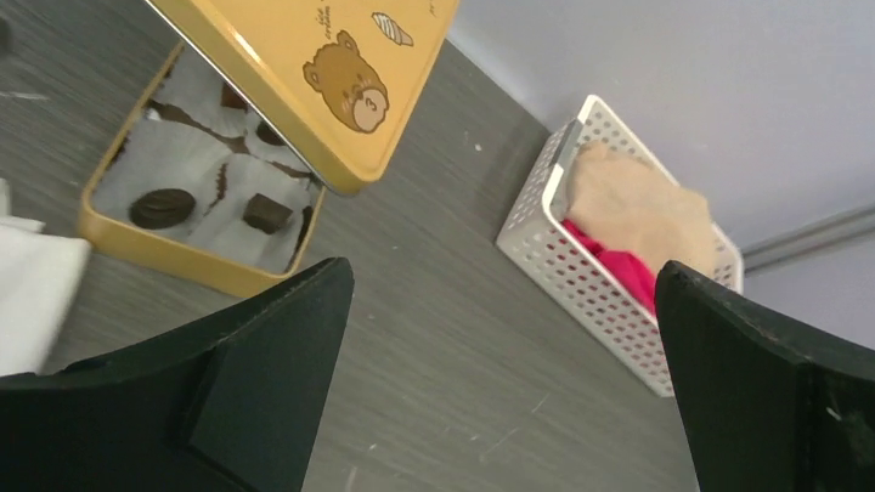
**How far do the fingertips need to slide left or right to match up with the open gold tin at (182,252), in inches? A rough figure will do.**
Left: 7 in.

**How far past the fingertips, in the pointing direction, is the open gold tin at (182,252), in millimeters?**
89 mm.

